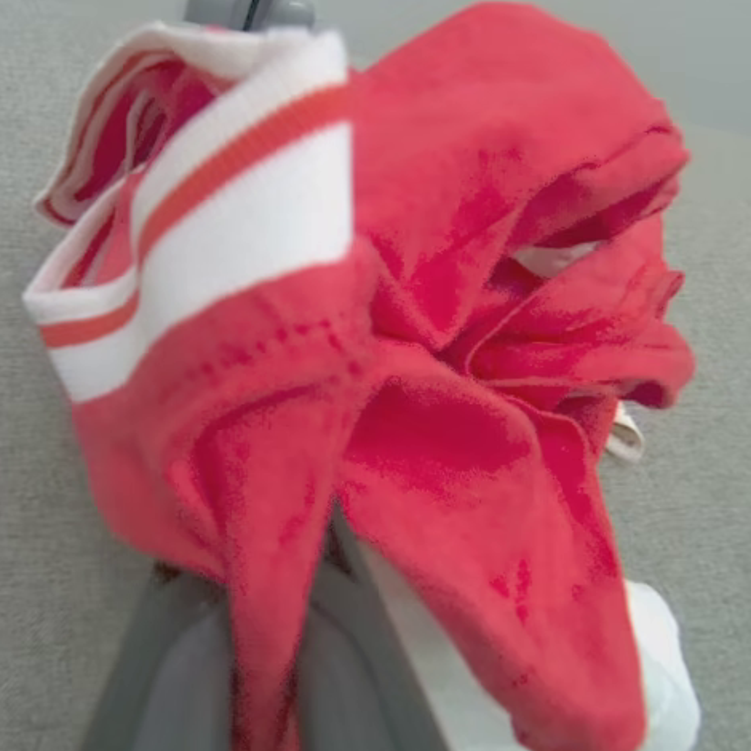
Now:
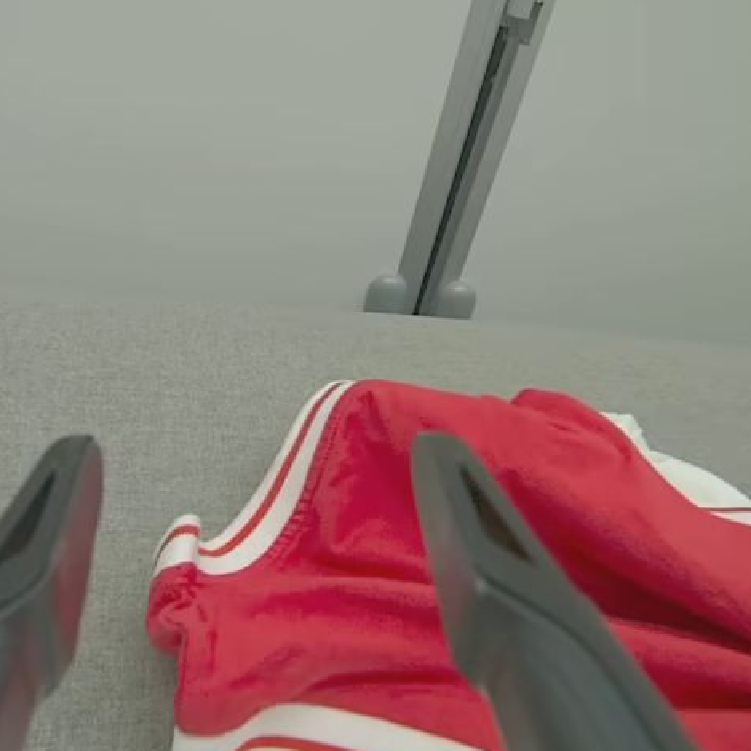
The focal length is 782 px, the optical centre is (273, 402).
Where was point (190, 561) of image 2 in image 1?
moved
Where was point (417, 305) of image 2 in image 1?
[248, 20]
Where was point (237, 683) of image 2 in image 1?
moved
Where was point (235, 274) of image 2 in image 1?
out of view
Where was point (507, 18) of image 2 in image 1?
out of view
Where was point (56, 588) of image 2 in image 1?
on the gripper
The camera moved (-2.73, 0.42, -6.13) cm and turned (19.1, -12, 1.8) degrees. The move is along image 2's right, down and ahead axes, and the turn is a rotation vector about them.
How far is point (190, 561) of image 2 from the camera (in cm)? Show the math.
In image 1: it moved, so can't triangulate
Depth by eye ≈ 22.6 cm
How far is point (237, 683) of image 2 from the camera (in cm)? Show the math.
In image 1: it moved, so can't triangulate
Depth by eye ≈ 19.1 cm
